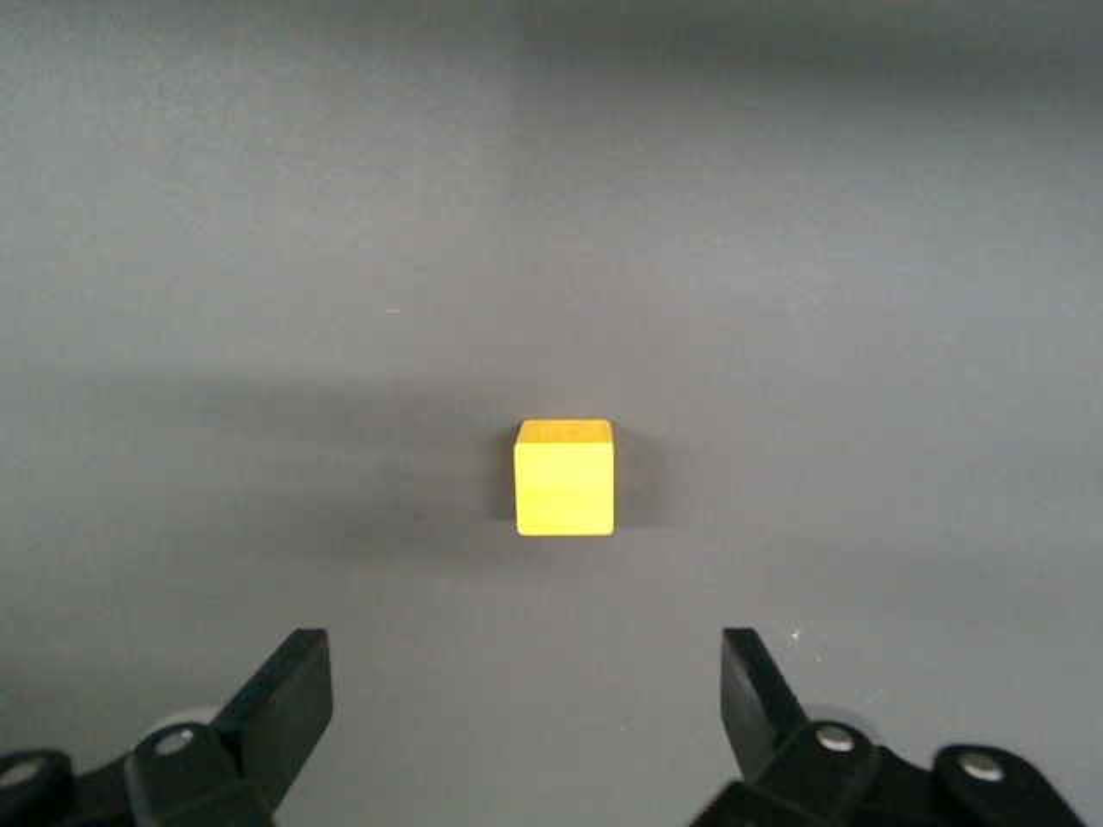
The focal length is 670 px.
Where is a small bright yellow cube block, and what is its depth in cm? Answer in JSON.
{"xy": [560, 455], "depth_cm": 33.9}
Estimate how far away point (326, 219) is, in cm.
36.4
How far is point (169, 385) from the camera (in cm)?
38.7
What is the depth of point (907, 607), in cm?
40.8
